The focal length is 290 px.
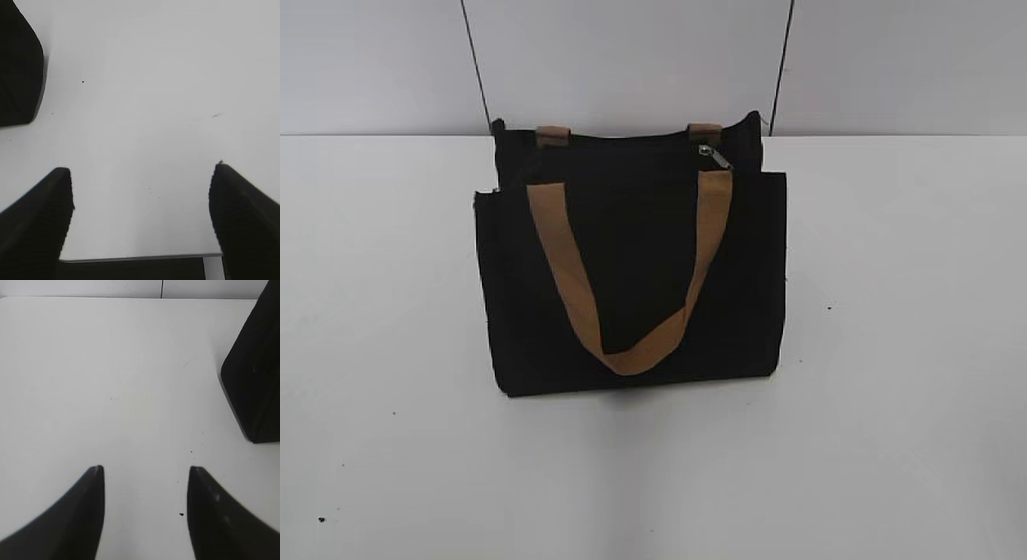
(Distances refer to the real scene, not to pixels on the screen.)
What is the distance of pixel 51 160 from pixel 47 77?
160 mm

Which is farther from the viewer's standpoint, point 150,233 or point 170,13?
point 170,13

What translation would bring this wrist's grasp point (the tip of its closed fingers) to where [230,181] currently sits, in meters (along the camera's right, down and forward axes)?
(0.031, -0.006, -0.021)

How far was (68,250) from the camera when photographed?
32.8 cm

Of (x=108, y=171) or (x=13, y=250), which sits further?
(x=108, y=171)

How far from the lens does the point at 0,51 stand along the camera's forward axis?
347 mm

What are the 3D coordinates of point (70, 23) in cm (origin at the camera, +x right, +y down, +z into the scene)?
(-13.4, -22.5, 54.8)

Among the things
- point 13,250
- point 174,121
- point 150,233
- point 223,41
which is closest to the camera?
point 13,250

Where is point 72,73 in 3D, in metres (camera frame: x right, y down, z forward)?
(-0.112, -0.111, 0.476)

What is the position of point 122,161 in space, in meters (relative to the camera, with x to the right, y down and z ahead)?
(-0.023, 0.029, 0.377)

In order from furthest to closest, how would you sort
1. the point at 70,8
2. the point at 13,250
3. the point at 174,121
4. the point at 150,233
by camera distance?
the point at 70,8, the point at 174,121, the point at 150,233, the point at 13,250

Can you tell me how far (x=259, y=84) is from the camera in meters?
0.415

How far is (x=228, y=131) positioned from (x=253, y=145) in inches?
1.41

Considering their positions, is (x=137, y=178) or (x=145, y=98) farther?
(x=145, y=98)

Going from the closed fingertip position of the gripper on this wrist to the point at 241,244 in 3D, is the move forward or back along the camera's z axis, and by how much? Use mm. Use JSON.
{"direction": "back", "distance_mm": 31}

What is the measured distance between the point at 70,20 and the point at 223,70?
0.313 metres

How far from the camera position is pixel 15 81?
37.2cm

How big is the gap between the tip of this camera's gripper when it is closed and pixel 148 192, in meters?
0.232

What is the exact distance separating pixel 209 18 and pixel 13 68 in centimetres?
34.4

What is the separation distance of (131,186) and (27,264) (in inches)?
11.06

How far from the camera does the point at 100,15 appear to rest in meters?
0.551

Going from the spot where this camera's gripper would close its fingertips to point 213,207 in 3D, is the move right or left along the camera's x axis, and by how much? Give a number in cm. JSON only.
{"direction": "right", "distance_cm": 2.9}

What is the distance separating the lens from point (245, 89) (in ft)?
1.356

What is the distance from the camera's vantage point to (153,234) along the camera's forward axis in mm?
325

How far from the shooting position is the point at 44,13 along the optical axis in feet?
1.882

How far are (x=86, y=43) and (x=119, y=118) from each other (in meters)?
0.183

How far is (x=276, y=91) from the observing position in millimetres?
404
